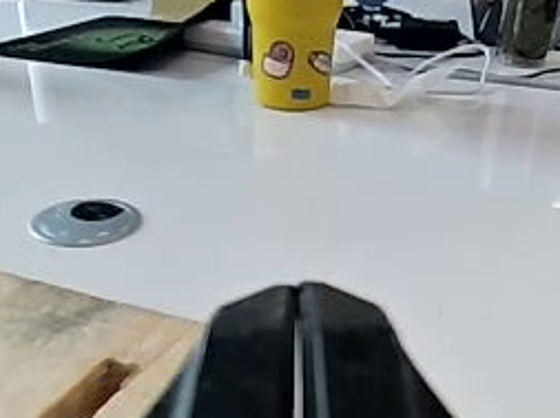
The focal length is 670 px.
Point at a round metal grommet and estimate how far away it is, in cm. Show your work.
Location: (78, 222)
Opposite edges: (29, 223), (140, 223)
Apparent size = 140 − 29 = 111 px
Physical size ≈ 5.9 cm
Distance = focal length × physical size ÷ apparent size = 670 × 5.9 ÷ 111 = 35.6 cm
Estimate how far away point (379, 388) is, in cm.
7.3
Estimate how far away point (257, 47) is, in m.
0.57
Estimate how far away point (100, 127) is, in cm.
52.1
